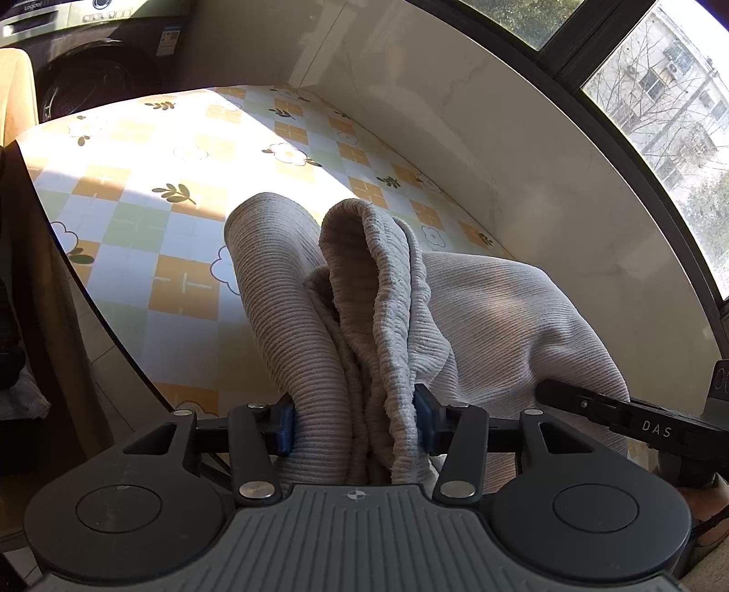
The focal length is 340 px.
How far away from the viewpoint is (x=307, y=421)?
10.7cm

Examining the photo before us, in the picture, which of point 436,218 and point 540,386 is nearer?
point 540,386

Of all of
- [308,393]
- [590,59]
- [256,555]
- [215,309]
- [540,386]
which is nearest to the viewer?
[256,555]

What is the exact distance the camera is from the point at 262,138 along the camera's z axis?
39.2 centimetres

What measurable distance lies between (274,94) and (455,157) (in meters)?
0.34

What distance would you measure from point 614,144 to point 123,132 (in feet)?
2.54

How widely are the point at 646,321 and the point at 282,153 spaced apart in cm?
69.9

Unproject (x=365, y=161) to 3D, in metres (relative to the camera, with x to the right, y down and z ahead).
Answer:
(0.002, -0.227, 0.495)

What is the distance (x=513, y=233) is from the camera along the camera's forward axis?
56.0 centimetres

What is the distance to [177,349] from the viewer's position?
192 millimetres

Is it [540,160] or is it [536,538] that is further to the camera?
[540,160]

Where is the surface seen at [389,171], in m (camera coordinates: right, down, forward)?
(0.041, -0.217, 0.516)

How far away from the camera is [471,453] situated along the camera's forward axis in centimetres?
7.4

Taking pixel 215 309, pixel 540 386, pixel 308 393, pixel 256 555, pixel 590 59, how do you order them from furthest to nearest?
pixel 590 59, pixel 215 309, pixel 540 386, pixel 308 393, pixel 256 555

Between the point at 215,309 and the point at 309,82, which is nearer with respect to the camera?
the point at 215,309

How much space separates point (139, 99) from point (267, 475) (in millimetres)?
481

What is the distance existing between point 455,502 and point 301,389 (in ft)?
0.22

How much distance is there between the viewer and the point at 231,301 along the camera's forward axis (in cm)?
23.3

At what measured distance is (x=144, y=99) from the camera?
318mm

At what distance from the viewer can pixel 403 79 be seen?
19.87 inches

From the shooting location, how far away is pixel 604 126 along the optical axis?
0.47m

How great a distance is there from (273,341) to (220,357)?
0.350ft

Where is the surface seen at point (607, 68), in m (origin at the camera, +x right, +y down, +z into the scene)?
(0.490, -0.482, 0.420)
